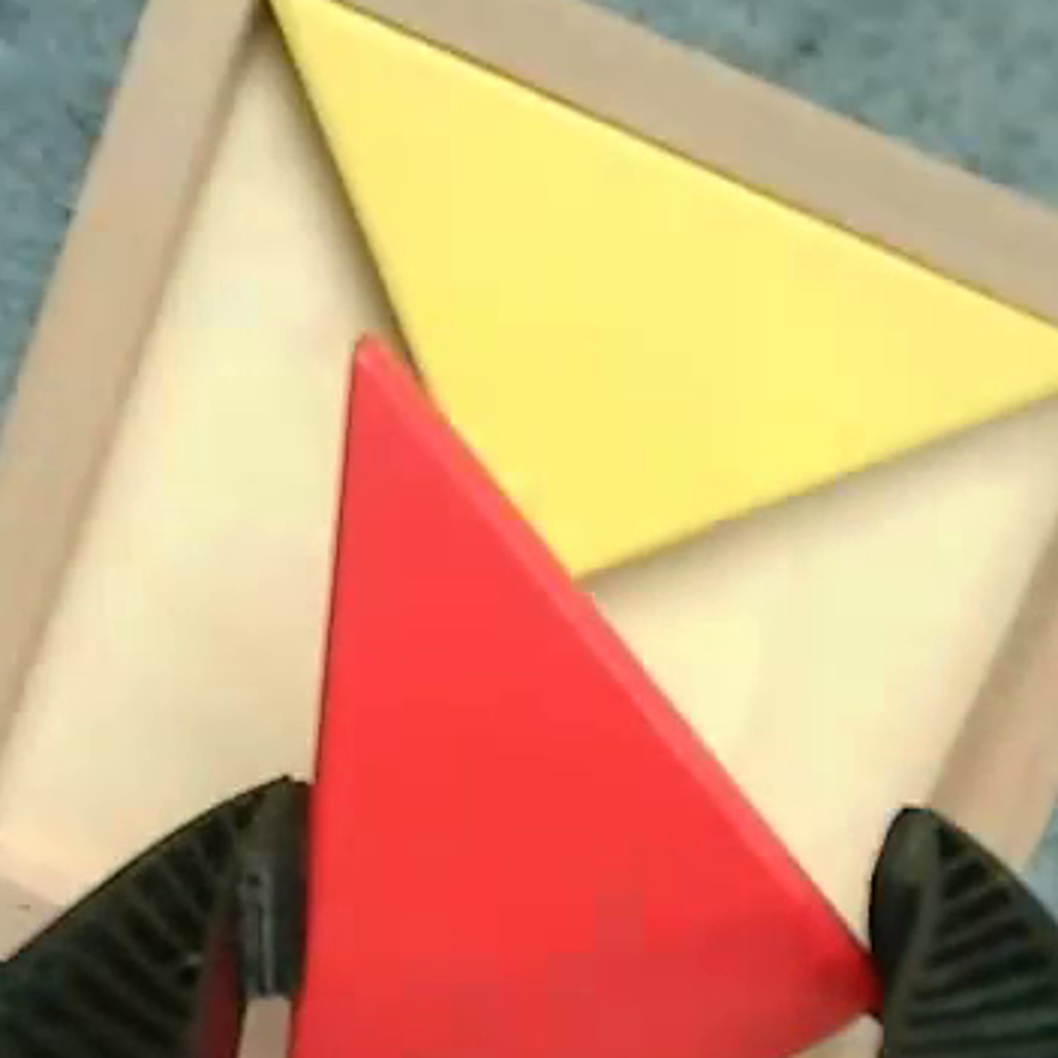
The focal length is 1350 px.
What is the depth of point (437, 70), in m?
0.139
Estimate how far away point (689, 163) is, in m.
0.140
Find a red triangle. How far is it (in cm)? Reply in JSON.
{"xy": [566, 942], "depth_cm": 11.1}
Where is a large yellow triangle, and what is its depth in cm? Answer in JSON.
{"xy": [659, 350], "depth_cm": 14.2}
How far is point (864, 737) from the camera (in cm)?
15.4
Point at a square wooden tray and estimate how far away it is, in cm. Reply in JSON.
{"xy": [906, 635], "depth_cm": 15.3}
